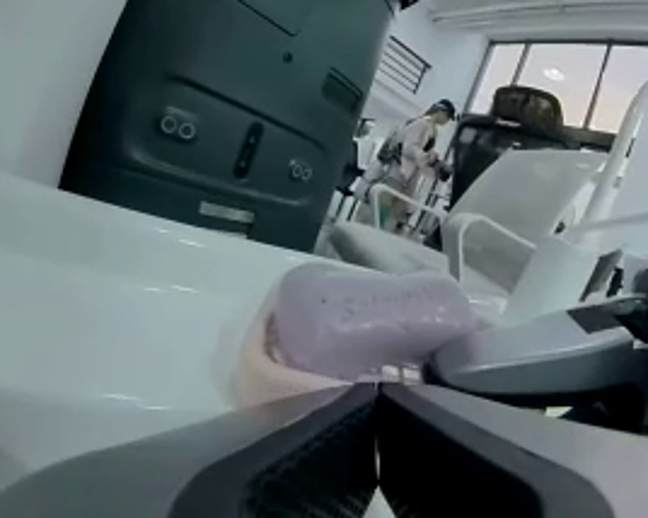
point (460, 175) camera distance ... 1.40 meters
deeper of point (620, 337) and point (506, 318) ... point (506, 318)
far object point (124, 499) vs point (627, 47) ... point (627, 47)
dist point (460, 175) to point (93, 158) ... 1.33 meters
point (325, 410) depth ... 0.10 meters
